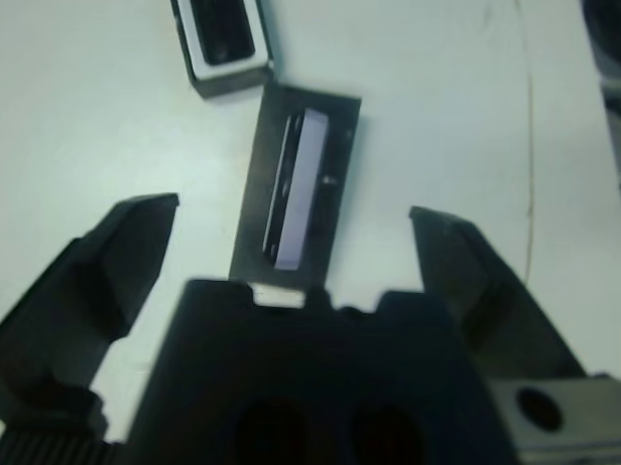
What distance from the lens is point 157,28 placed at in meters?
0.183

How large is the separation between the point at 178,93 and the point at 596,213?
0.272 metres

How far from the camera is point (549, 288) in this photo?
192 millimetres

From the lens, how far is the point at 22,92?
18.3 cm

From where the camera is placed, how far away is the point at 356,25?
185 millimetres

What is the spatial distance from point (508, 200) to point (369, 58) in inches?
4.82

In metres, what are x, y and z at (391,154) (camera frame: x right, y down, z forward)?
(0.050, -0.049, 0.187)

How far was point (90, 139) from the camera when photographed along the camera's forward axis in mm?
185

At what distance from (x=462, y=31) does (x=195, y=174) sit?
18.8 cm

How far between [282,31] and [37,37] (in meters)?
0.165

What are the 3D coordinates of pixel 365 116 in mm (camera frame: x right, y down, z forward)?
(34, -72, 186)

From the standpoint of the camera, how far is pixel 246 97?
185 millimetres

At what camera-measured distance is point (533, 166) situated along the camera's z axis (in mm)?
189

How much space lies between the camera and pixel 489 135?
0.616 feet

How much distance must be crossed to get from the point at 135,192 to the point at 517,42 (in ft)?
0.845

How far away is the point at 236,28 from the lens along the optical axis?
163 millimetres

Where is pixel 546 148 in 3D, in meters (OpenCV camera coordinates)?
(0.145, -0.052, 0.188)

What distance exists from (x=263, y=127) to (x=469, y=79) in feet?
0.427
